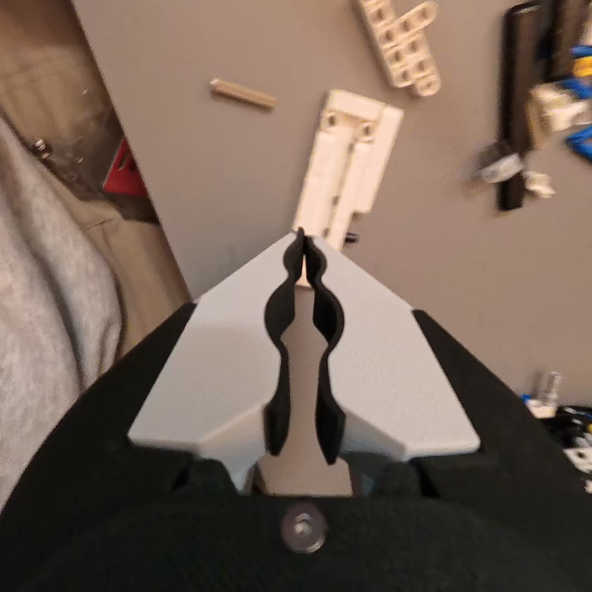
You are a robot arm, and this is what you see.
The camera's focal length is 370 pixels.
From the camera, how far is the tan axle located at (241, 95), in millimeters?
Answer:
143 mm from the camera.
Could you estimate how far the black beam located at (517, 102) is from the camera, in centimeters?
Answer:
I'd estimate 15.5 cm.
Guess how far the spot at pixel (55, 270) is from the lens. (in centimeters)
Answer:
20.9 cm or so.
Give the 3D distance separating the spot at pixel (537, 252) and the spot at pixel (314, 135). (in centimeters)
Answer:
Close to 14.0 cm.
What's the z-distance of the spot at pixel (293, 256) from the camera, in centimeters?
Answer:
12.0 cm or so.
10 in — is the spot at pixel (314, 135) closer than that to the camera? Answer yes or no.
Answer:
Yes.
